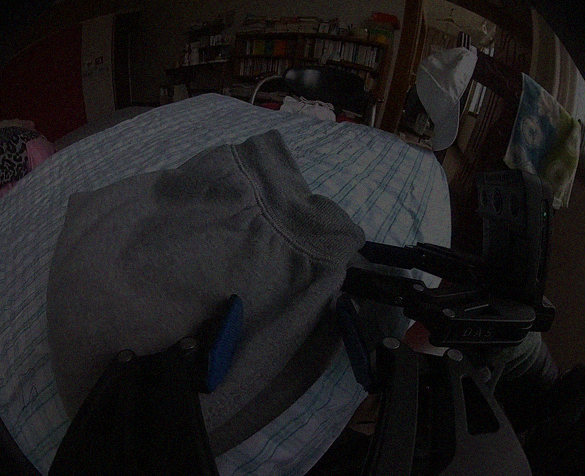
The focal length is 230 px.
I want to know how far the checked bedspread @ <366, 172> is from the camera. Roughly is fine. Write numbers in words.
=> three hundred fifteen millimetres
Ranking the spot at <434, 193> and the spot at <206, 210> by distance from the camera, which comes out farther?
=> the spot at <434, 193>
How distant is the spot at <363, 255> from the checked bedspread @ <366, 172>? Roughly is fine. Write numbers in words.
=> one hundred seventy-eight millimetres
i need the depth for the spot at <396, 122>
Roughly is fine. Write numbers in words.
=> one thousand seven hundred fifteen millimetres
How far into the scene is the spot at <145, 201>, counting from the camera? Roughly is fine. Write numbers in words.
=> one hundred forty-eight millimetres
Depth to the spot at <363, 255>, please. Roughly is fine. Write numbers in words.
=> one hundred ninety millimetres
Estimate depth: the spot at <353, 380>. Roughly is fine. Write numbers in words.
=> one hundred thirty-eight millimetres
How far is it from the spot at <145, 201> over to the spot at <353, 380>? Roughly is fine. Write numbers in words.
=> two hundred eight millimetres
